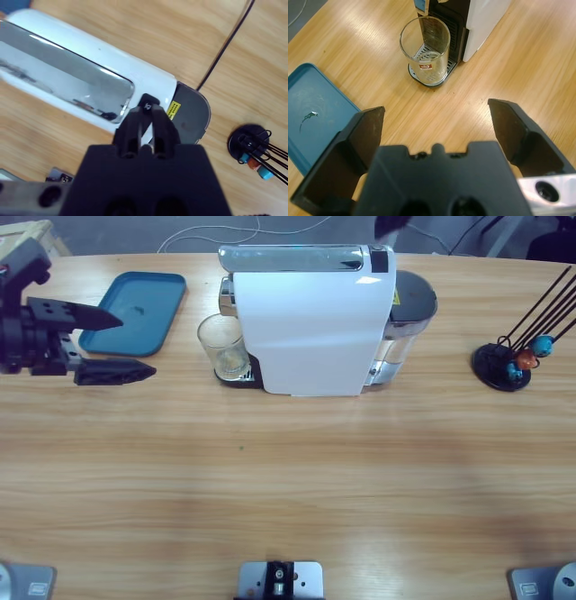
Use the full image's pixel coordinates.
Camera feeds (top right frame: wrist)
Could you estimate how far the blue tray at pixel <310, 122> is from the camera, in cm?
The camera is 28.8cm from the blue tray at pixel <310, 122>.

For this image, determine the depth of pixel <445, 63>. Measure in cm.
About 22.1cm.

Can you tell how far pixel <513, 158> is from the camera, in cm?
Somewhere near 8.5cm.

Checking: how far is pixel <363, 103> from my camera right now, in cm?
Roughly 29.2cm from the viewpoint.

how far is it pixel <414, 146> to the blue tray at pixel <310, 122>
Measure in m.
0.235m or so.

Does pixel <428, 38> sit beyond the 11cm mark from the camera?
Yes.

